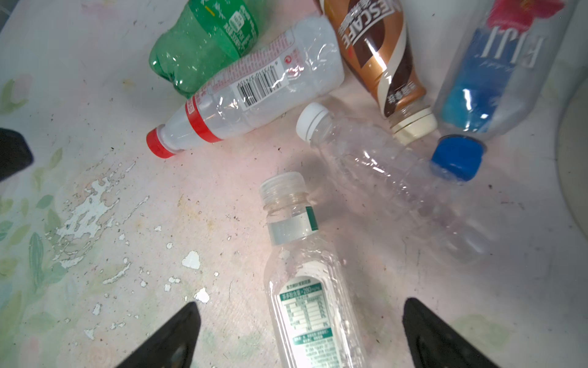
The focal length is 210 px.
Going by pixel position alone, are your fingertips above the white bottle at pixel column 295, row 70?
No.
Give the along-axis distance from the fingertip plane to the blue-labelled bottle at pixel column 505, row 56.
Around 10 centimeters forward.
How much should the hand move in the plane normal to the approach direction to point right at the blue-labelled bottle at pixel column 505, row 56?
To line the gripper up with the blue-labelled bottle at pixel column 505, row 56 in its own frame, it should move 14 centimeters right and 10 centimeters up.
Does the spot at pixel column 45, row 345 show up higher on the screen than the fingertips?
No.
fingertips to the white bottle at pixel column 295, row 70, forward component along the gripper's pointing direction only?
Roughly 12 centimeters.
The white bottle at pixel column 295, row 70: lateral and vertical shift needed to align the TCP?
Correction is 0 centimeters left and 9 centimeters up.
